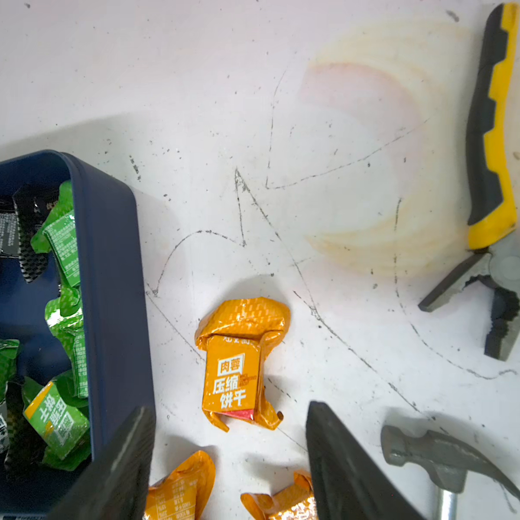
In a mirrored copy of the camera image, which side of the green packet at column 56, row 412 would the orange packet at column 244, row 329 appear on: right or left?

Left

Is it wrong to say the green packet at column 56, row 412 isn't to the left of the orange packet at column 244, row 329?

Yes

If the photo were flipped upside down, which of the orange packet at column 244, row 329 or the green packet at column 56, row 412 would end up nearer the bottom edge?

The orange packet

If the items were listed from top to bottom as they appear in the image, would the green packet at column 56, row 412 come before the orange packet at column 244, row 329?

No

